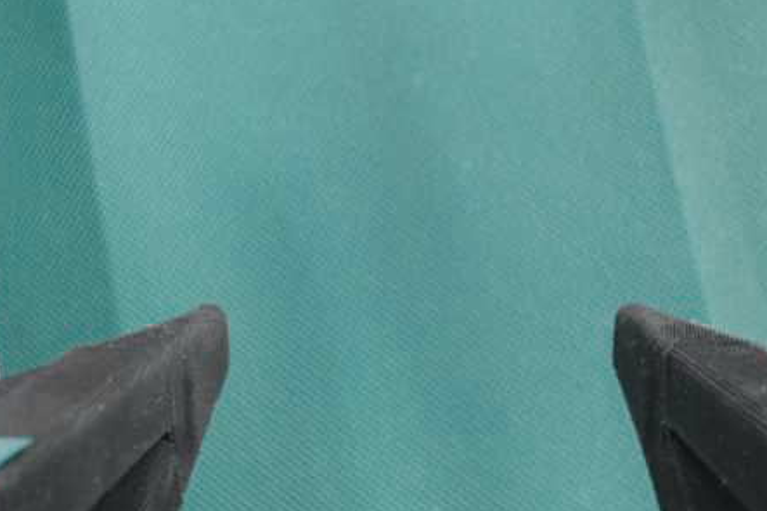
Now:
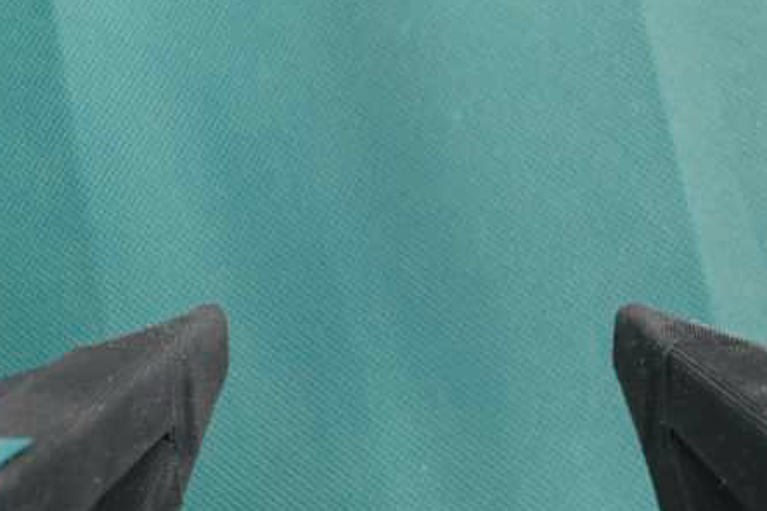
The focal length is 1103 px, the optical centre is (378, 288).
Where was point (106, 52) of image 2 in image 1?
[127, 101]
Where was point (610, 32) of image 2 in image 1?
[616, 84]
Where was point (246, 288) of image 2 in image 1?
[261, 331]
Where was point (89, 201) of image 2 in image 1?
[109, 246]
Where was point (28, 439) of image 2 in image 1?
on the gripper
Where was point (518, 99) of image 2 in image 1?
[527, 149]
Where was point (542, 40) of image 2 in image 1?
[551, 92]
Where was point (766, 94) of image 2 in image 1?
out of view
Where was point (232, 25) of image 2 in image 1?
[250, 75]
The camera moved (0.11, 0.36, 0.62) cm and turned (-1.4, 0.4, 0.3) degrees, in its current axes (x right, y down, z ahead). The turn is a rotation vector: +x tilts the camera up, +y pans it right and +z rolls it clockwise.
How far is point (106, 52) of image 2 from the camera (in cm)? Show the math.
In image 1: (127, 101)
Lens distortion: small
Without the rotation = (127, 101) rotated by (1.4, -0.4, -0.3) degrees = (117, 74)
Parallax in y = 74 - 52 = 22 px
Pixels from centre = 74 - 288 = -214 px
Depth = (focal length * move down - pixels from centre * move ahead) / parallax = (1103 * 0.36 - (-214) * 0.62) / 22 = (397.08 - (-132.68)) / 22 = 529.76 / 22 = 24.1 cm
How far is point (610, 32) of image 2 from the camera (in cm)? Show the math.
In image 1: (616, 84)
Lens distortion: small
Without the rotation = (616, 84) rotated by (1.4, -0.4, -0.3) degrees = (608, 55)
Parallax in y = 55 - 32 = 23 px
Pixels from centre = 55 - 288 = -233 px
Depth = (focal length * move down - pixels from centre * move ahead) / parallax = (1103 * 0.36 - (-233) * 0.62) / 23 = (397.08 - (-144.46)) / 23 = 541.54 / 23 = 23.5 cm
